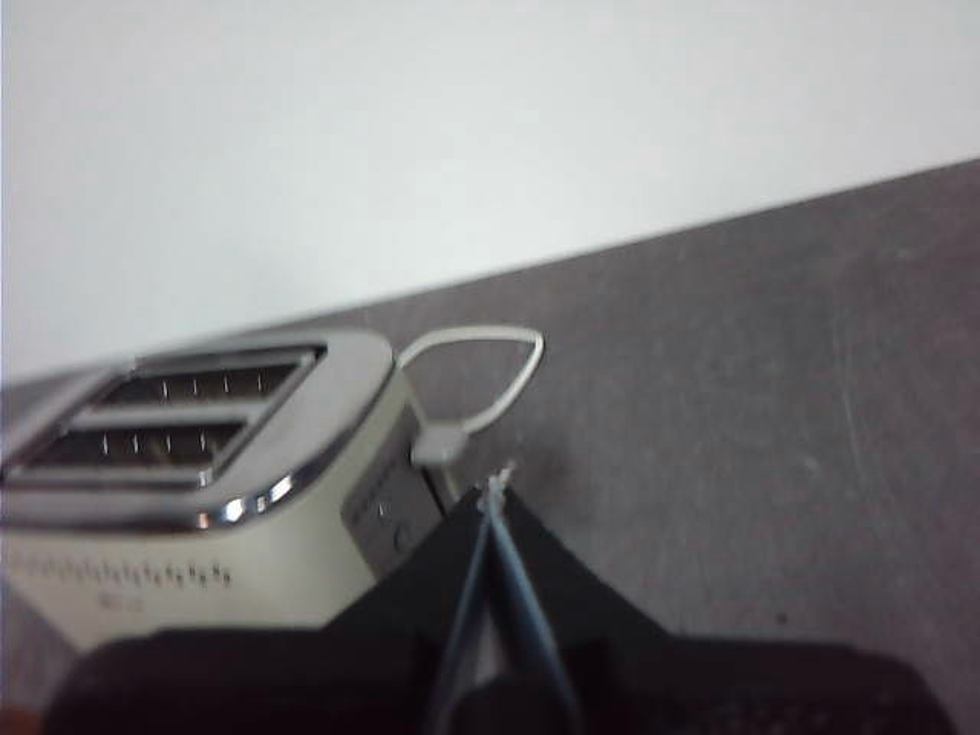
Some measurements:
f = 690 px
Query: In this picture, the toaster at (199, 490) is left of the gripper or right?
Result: Left.
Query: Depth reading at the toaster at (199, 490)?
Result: Approximately 30.1 cm.
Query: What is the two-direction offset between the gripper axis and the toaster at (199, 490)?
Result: Left 13.1 cm / down 8.7 cm.
